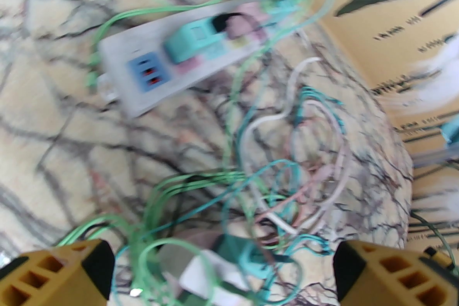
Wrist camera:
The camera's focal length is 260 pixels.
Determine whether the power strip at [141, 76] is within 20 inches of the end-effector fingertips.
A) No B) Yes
B) Yes
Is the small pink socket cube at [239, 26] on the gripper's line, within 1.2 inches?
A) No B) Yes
A) No
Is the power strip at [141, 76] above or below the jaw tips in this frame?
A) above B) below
A) above
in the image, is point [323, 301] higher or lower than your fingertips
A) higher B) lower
B) lower
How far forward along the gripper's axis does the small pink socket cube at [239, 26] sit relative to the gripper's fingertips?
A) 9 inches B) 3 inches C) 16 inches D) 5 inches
A) 9 inches
